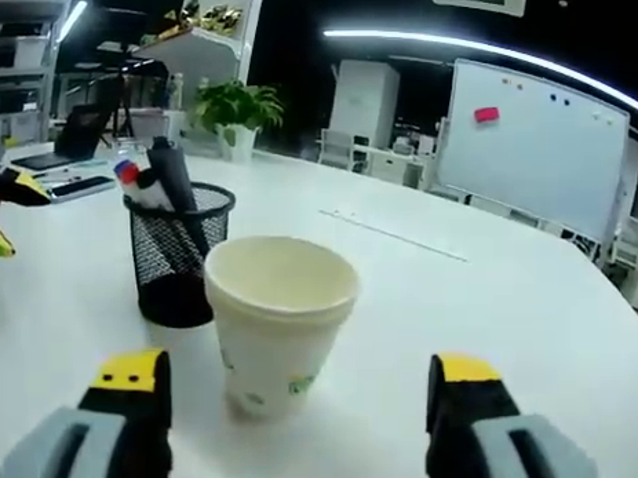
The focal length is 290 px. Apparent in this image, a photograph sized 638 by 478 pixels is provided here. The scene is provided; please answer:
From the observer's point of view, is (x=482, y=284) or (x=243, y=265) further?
(x=482, y=284)

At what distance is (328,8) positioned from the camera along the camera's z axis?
293.8 cm

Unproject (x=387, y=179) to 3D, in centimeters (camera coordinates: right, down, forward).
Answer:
(77.5, -65.3, 314.6)

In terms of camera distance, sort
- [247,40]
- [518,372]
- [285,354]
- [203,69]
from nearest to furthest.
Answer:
[285,354] → [518,372] → [247,40] → [203,69]

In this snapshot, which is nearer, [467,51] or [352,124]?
[467,51]

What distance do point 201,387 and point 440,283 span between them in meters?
0.310

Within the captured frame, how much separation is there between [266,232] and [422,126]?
5.834 metres

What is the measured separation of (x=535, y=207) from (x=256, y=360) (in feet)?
4.217

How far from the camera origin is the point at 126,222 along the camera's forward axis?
0.359 meters

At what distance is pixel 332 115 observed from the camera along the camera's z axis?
18.889 ft

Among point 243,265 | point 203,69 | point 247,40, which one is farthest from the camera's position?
point 203,69

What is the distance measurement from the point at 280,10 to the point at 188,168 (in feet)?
12.565

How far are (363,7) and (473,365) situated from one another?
156.77 inches

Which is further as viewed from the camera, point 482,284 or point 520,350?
point 482,284

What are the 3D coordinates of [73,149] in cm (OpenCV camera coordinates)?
(-85.1, -29.6, 70.6)

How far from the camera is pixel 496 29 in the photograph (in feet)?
7.740

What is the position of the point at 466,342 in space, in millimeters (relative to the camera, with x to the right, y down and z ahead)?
(144, 102, 245)

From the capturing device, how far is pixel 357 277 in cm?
13.9

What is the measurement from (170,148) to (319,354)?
0.141m

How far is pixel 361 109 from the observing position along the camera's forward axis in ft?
18.008

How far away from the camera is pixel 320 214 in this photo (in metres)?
0.550

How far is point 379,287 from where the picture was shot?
33.0 cm

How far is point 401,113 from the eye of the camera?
5.515 meters
